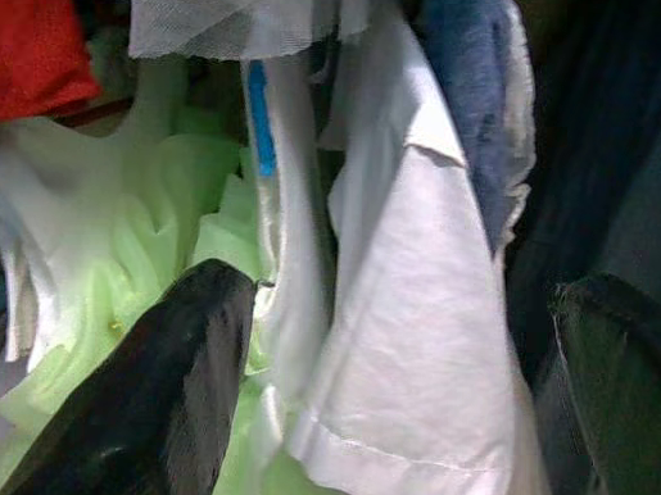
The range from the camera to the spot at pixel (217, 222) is 0.316 metres.
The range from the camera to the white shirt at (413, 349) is 0.185 metres.
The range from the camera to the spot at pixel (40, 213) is 0.277 metres.
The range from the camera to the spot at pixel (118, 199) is 0.303 metres.
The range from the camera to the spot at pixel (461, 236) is 0.178 metres.
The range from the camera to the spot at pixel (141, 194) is 0.311 metres.
